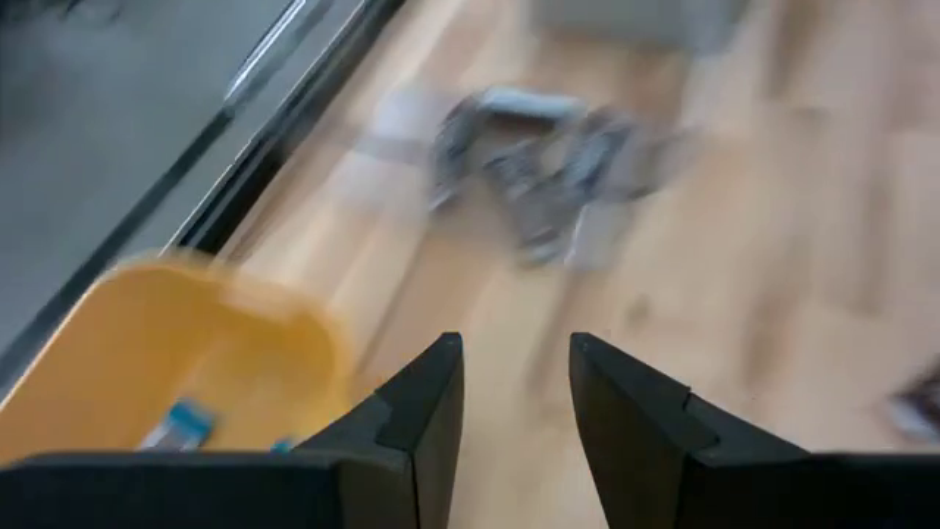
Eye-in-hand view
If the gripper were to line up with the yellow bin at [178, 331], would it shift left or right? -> Left
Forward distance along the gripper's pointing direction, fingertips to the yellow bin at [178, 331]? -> 0.142 metres
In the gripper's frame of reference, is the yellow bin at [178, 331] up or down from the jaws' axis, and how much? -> 0.069 metres down
